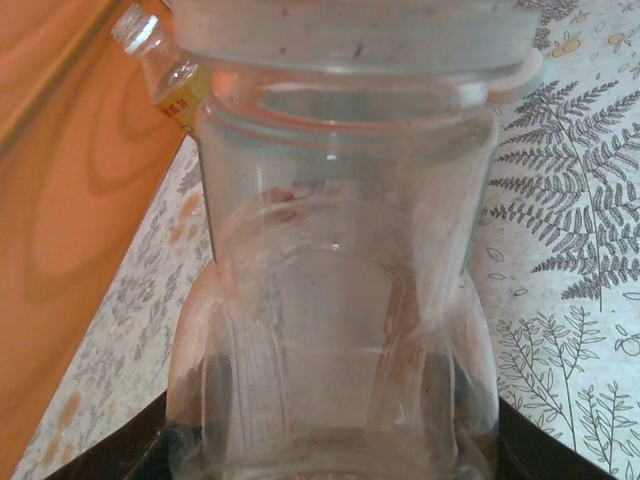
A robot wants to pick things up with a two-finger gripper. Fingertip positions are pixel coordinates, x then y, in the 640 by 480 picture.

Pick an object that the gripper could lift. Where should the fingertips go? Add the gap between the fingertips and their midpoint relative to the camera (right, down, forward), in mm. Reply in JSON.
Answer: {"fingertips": [[506, 67], [547, 95]], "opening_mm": 47, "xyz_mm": [137, -106, 258]}

